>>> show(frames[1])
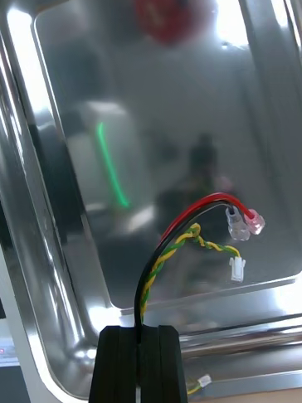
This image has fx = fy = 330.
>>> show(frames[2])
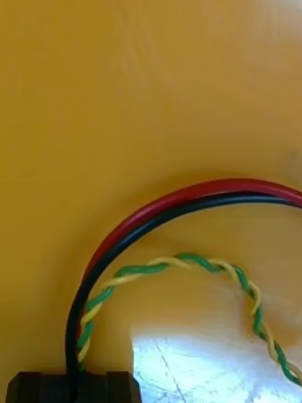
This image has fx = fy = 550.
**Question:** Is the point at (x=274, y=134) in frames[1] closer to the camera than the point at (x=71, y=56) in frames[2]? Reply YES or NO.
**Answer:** NO.

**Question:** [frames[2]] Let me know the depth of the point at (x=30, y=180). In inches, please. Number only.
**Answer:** 3.4

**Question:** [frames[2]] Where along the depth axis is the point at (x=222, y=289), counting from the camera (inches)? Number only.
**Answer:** 3.9

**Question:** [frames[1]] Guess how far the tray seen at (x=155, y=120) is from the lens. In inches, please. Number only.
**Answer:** 9.1

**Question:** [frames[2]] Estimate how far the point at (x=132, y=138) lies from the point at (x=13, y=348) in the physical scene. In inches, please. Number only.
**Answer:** 1.7

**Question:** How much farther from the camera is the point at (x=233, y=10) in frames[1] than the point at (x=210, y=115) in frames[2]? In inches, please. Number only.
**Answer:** 5.0

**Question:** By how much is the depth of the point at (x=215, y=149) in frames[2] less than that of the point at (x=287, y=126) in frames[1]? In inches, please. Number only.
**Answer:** 5.2

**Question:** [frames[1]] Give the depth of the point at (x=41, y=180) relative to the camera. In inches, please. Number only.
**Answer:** 9.8

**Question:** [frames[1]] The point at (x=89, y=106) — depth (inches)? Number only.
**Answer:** 9.4

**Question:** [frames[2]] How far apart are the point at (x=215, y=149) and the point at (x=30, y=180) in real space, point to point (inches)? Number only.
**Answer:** 1.2

